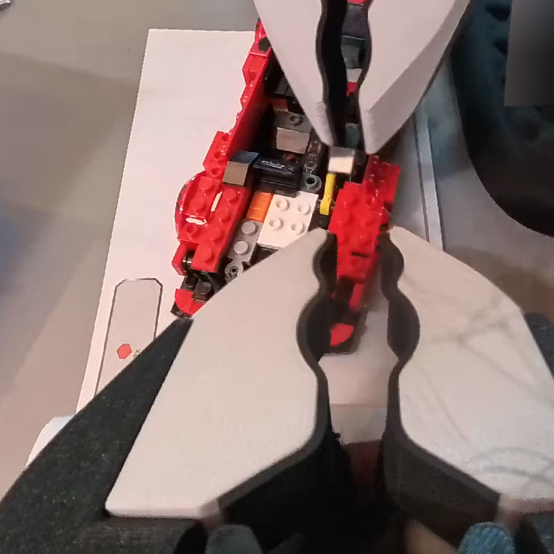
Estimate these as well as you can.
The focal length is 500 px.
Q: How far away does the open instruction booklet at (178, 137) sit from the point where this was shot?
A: 22.0 cm.
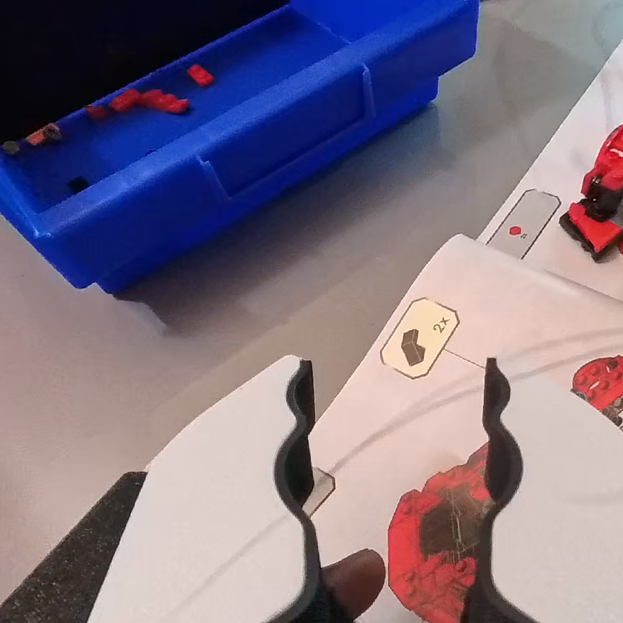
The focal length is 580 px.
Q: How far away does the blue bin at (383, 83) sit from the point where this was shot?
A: 26.0 cm.
